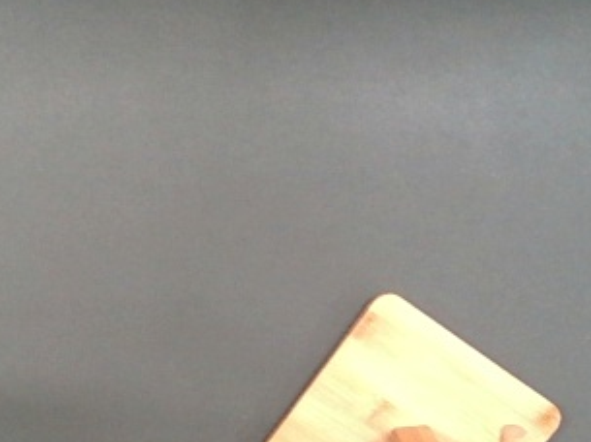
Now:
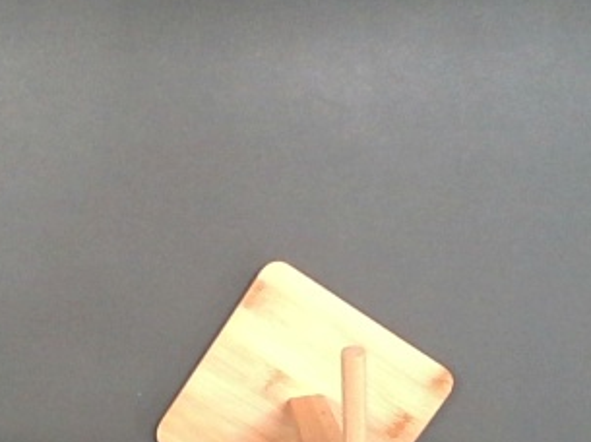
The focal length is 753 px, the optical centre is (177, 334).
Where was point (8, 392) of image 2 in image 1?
[115, 411]
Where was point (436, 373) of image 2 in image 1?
[545, 409]
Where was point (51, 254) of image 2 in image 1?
[162, 279]
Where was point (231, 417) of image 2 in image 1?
out of view
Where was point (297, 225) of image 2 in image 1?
[410, 258]
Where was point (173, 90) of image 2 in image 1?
[291, 119]
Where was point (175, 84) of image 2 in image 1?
[293, 114]
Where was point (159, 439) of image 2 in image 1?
out of view
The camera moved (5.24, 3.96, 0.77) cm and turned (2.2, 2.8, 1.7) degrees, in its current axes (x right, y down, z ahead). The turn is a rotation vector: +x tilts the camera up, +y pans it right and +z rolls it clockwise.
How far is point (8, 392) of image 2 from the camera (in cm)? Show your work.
Same point in image 1: (115, 411)
Lens distortion: small
Without the rotation = (115, 411) rotated by (-2.2, -2.8, -1.7) degrees = (80, 443)
Disparity in x = 80 - 8 = 72 px
Pixels from centre = 80 - 177 = -97 px
Depth = (focal length · move right - pixels from centre · move ahead) / disparity = (753 · 5.24 - (-97) · 0.77) / 72 = (3945.72 - (-74.69)) / 72 = 4020.41 / 72 = 55.8 cm
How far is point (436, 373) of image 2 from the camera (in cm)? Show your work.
Same point in image 1: (545, 409)
Lens distortion: small
Without the rotation = (545, 409) rotated by (-2.2, -2.8, -1.7) degrees = (504, 426)
Disparity in x = 504 - 436 = 68 px
Pixels from centre = 504 - 177 = 327 px
Depth = (focal length · move right - pixels from centre · move ahead) / disparity = (753 · 5.24 - 327 · 0.77) / 68 = (3945.72 - 251.79) / 68 = 3693.93 / 68 = 54.3 cm
